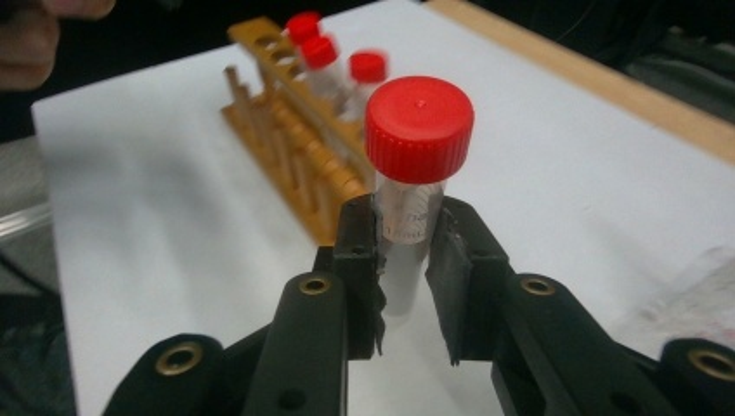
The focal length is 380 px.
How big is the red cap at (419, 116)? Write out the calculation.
Physical span ≈ 1.9 cm
Edges: (419, 77), (419, 182)
Span in pixels = 182 - 77 = 105 px
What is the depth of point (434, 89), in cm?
6.4
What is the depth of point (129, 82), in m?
0.434
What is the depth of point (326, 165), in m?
0.313
